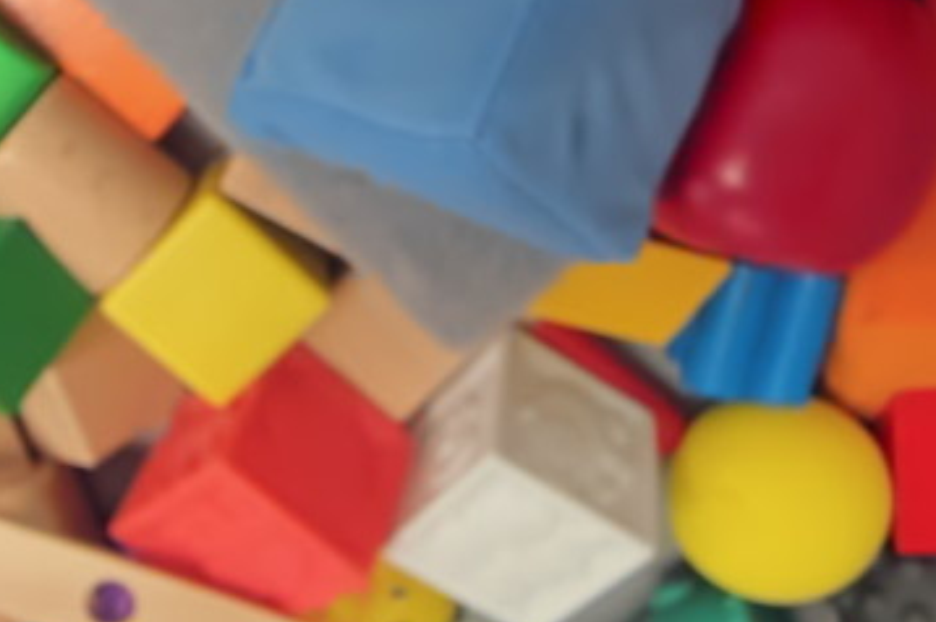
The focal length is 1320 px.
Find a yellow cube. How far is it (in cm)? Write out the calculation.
Pixel: (218, 288)
Edges: (160, 365), (272, 233)
Size in the image = sqrt((272 - 160)^2 + (365 - 233)^2) = 173 px
Real size ≈ 4.7 cm
Depth = focal length * real size / size in the image = 1320 * 4.7 / 173 = 35.9 cm
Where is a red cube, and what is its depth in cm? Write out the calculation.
Pixel: (265, 482)
Edges: (218, 587), (336, 374)
Size in the image = sqrt((336 - 218)^2 + (587 - 374)^2) = 244 px
Real size ≈ 6.8 cm
Depth = focal length * real size / size in the image = 1320 * 6.8 / 244 = 36.8 cm
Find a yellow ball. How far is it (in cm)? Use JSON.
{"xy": [777, 503], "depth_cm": 37.1}
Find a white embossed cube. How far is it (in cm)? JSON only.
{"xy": [526, 482], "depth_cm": 34.7}
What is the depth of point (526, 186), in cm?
25.9
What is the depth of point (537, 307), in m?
0.361
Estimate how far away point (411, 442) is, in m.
0.393
